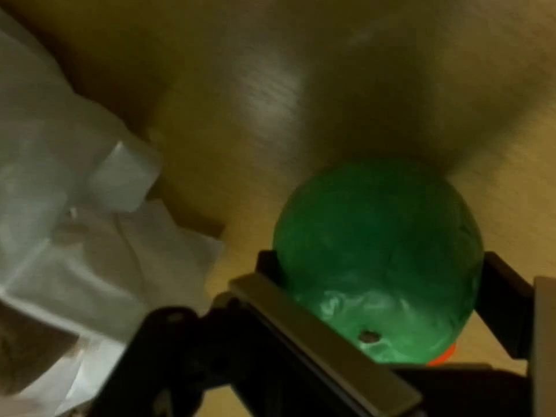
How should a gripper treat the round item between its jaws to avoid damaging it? Hold it gently but firmly, without squeezing too hard.
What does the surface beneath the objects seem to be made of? It seems to be made of wood or a wood-look material.
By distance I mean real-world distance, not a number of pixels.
Length of the straight line joining the point at column 75, row 319 and the point at column 91, row 127? 2.4 inches.
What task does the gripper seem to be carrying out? Grasping a round green object
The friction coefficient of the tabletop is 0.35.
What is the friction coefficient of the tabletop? 0.35
For this photo, is the point at column 548, row 63 or the point at column 362, row 280 closer to the camera? The point at column 362, row 280.
For this image, determine the depth of the point at column 91, row 127. 5.7 inches.
